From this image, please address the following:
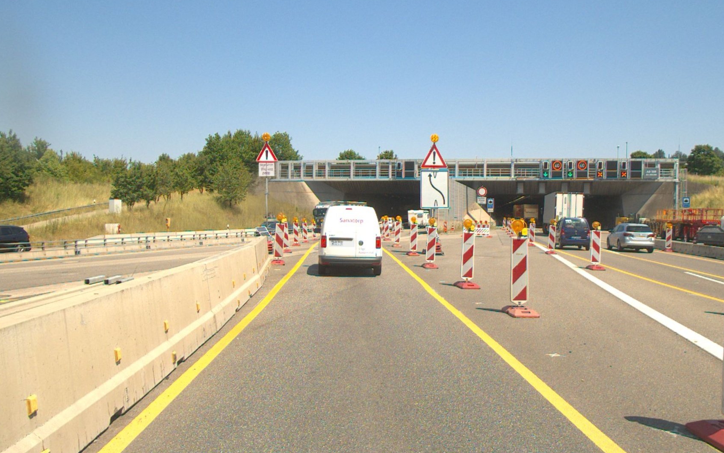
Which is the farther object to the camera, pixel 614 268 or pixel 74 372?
pixel 614 268

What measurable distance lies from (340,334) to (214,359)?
1924mm

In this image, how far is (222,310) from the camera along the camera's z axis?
9.85 metres

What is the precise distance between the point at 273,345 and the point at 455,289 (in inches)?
316

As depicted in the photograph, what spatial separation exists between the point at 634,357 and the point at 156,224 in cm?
7077

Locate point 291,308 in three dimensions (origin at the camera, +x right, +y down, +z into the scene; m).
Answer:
(-1.24, 1.37, 12.12)

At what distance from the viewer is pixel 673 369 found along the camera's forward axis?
7.35 metres

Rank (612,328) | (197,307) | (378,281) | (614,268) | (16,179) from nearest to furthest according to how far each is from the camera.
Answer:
(197,307) → (612,328) → (378,281) → (614,268) → (16,179)

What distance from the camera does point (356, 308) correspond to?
12148 millimetres

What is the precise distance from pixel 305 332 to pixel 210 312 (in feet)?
4.31

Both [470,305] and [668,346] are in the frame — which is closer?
[668,346]

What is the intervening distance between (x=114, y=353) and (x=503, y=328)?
6.15 metres

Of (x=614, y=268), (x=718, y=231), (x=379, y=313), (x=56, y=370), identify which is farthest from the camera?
(x=718, y=231)

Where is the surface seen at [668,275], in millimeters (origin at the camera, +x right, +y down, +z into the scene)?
(9227, 1421, 20668)

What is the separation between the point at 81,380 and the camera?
15.4 feet

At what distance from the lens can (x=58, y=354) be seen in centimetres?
445

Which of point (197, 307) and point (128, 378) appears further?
point (197, 307)

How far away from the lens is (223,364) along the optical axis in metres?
7.39

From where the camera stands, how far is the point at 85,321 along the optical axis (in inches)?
192

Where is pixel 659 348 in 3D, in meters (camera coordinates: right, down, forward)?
(3.74, 1.46, 8.63)

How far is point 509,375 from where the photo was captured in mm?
7110

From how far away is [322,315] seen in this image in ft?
36.6

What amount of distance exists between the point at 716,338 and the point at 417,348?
171 inches
